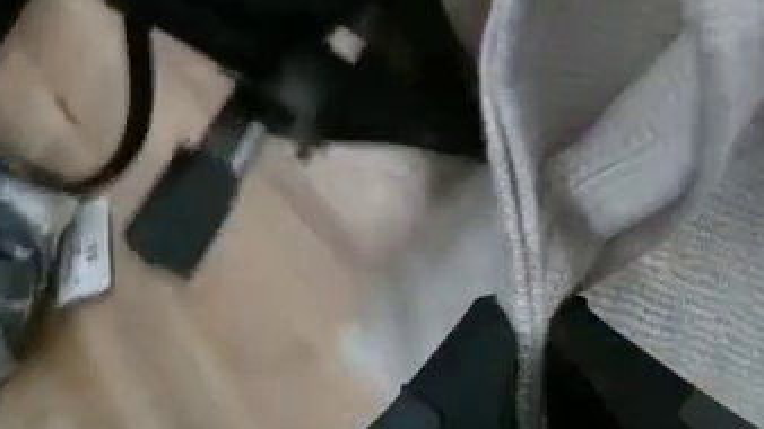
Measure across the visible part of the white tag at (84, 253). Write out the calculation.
Actual span ≈ 4.8 cm
Endpoints: (84, 204), (84, 299)
Apparent span = 299 - 204 = 95 px
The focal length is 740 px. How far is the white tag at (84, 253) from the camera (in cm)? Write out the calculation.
Depth = focal length · actual span / apparent span = 740 · 4.8 / 95 = 37.4 cm
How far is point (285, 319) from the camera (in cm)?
28.8
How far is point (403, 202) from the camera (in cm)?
27.2
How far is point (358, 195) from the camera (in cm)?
28.3
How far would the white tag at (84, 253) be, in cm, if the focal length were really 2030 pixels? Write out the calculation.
Depth = focal length · actual span / apparent span = 2030 · 4.8 / 95 = 102.6 cm
